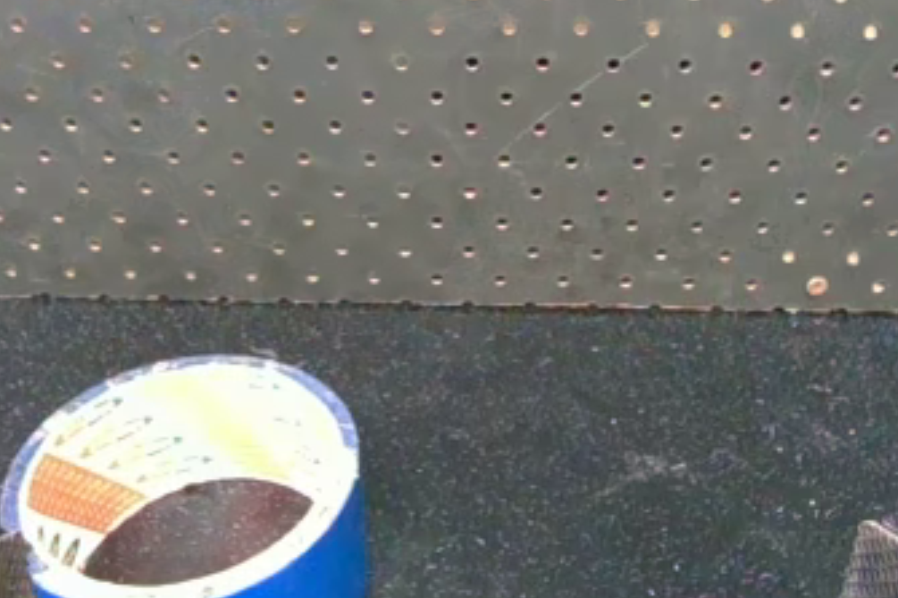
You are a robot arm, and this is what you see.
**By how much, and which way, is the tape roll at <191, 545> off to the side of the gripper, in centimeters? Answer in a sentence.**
The lateral offset of the tape roll at <191, 545> from the gripper fingertips is 7.9 cm to the left.

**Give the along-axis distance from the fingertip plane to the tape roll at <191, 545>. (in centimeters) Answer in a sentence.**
Measured along the approach axis, the fingertips are short of the tape roll at <191, 545> by 12.2 cm.

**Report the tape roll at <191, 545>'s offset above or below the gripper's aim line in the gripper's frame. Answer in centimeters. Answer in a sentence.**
The up/down offset of the tape roll at <191, 545> from the tool axis, in the end effector's frame, is 12.8 cm down.

